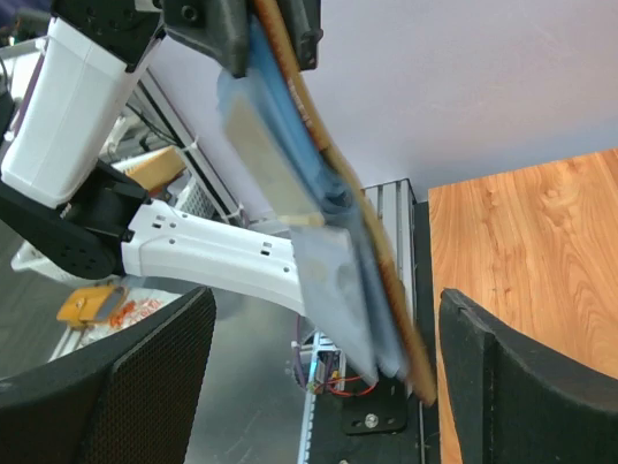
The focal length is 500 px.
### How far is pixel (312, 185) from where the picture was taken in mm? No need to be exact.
158

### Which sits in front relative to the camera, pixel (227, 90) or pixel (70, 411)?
pixel (70, 411)

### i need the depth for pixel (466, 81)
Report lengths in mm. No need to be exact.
651

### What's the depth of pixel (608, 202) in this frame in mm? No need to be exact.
587

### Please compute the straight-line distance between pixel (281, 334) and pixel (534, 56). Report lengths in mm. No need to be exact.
485

